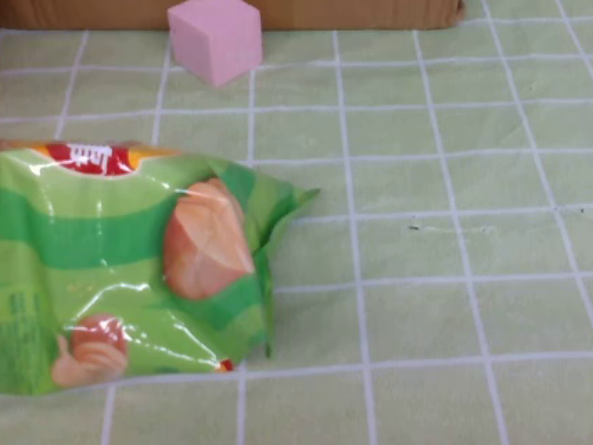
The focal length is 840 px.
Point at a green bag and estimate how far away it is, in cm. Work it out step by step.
Pixel: (76, 261)
Edges: (124, 374), (128, 144)
Size in the image = √((128 − 124)² + (374 − 144)²) = 230 px
Physical size ≈ 8.9 cm
Distance = focal length × physical size / size in the image = 840 × 8.9 / 230 = 32.5 cm
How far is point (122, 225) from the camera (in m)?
0.300
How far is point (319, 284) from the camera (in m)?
0.369
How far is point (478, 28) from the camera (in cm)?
52.1
